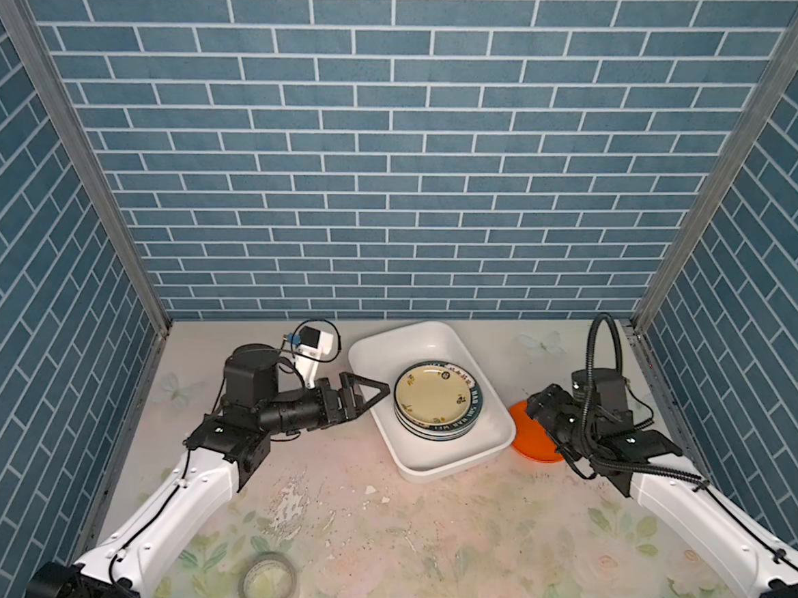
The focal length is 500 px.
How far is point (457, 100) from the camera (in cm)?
87.7
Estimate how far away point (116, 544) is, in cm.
45.7
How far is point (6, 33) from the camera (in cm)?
77.6
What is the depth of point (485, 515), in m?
0.927
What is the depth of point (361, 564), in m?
0.866
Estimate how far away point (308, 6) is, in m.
0.776
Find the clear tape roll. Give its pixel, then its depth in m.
(269, 584), 0.847 m
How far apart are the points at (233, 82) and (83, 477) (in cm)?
77.7
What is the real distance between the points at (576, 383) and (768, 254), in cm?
50.5
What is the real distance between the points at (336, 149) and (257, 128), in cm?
14.9
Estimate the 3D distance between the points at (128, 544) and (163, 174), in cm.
77.9
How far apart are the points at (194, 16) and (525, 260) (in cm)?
78.0
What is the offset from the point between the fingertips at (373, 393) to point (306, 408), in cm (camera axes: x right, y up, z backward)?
-8.9, -1.7, 7.6
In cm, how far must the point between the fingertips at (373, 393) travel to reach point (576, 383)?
29.1
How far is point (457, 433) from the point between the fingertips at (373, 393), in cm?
30.0
